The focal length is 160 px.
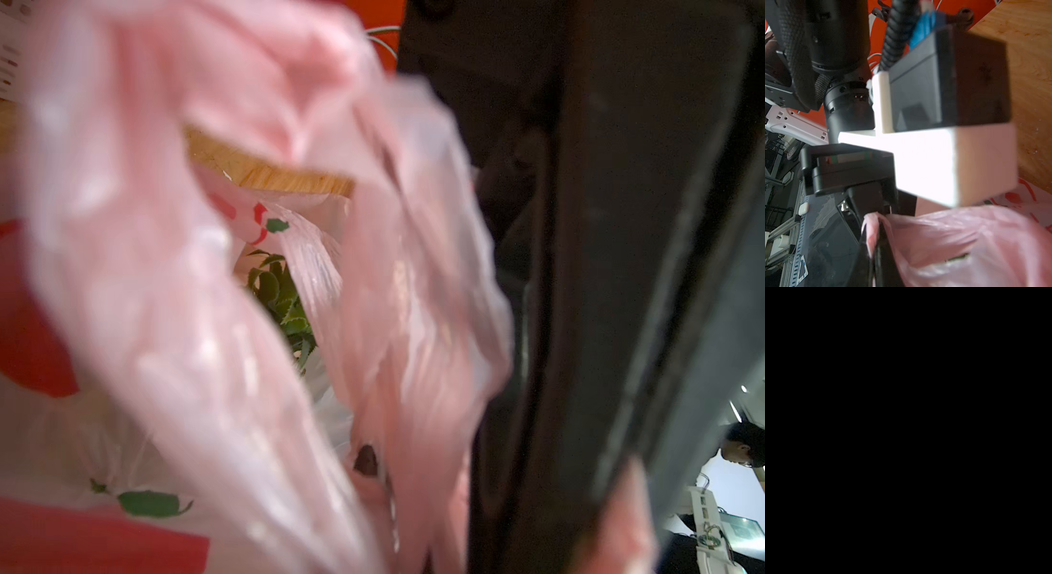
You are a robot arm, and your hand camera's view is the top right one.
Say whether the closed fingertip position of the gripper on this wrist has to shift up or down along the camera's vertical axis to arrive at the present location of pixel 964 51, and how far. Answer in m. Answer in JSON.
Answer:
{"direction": "up", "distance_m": 0.075}

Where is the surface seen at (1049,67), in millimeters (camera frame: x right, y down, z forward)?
(276, -143, 391)

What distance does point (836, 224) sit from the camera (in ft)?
1.683

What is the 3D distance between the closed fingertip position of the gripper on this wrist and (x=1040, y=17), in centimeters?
59.0

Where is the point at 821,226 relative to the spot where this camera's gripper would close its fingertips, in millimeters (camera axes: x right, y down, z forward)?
(-302, 241, 451)

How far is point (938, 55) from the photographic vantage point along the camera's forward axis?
52 millimetres

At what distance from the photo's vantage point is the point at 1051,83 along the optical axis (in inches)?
14.74

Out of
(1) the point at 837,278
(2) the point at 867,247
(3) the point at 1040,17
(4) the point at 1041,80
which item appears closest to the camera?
(2) the point at 867,247

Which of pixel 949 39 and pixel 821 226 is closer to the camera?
pixel 949 39

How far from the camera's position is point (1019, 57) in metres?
0.438

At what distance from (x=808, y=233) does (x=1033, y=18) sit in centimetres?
93.4

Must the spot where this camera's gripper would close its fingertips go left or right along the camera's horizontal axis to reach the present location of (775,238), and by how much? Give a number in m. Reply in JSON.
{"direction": "left", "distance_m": 0.638}

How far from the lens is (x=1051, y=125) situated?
0.343 metres

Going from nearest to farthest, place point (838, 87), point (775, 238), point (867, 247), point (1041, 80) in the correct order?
point (867, 247)
point (838, 87)
point (1041, 80)
point (775, 238)

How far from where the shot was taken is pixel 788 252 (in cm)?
56.1

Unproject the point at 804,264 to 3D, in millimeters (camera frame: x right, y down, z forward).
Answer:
(-361, 396, 505)

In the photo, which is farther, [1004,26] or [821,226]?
[821,226]

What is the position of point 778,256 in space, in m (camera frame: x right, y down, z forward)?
(-0.549, 0.450, 0.589)

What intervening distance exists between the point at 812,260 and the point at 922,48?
0.682 metres

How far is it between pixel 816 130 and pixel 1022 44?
0.529 metres

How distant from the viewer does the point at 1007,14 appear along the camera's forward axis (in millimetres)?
518

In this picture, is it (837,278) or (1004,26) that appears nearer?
(837,278)

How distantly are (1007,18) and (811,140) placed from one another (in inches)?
24.15

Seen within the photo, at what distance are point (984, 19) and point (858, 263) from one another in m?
0.697

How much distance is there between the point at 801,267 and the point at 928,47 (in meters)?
0.739

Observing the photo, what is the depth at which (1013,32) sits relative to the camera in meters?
0.480

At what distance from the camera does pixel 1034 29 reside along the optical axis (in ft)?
1.478
